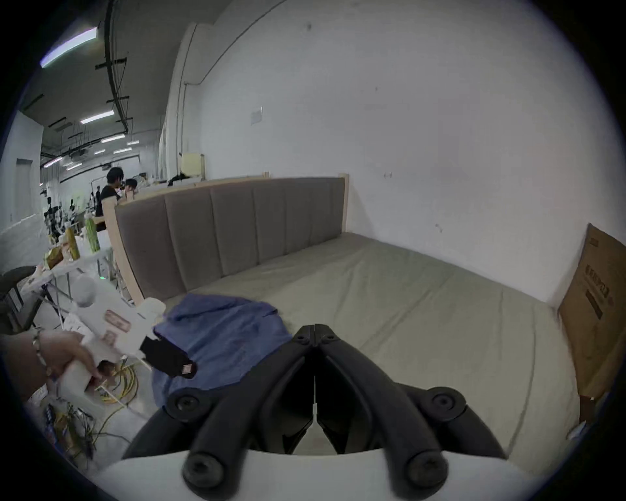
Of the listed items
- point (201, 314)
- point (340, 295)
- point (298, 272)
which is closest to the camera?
point (201, 314)

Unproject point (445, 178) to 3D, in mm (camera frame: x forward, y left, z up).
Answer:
(722, -656, 357)

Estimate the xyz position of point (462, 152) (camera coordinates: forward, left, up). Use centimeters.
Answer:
(61.0, -71.6, 47.3)

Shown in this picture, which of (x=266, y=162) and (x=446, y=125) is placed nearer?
(x=446, y=125)

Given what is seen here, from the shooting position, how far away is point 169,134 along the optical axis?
2.481m

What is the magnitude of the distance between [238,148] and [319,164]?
1.393m

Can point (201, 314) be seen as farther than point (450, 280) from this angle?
No

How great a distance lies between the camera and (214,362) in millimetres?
338

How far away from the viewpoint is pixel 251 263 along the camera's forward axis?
0.757 metres

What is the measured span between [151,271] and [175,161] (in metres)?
3.695

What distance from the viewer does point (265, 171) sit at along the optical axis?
171.3 cm

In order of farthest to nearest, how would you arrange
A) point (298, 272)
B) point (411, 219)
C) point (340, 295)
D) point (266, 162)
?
1. point (266, 162)
2. point (411, 219)
3. point (298, 272)
4. point (340, 295)

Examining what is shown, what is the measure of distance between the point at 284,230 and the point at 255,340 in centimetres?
53.0

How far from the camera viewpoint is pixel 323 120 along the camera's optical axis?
108.8 cm

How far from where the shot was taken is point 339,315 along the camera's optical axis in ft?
1.685

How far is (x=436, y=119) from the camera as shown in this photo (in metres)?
0.632

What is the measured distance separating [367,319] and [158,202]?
2.398 ft

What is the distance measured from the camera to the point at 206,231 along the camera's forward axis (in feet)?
1.909

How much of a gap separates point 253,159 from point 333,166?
1.116 m

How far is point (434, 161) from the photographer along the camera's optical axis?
28.78 inches

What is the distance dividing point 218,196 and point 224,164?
2340 mm

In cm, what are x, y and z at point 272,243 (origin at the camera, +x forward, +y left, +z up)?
(81.1, 17.9, 3.3)

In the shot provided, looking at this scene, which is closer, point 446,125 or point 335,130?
point 446,125
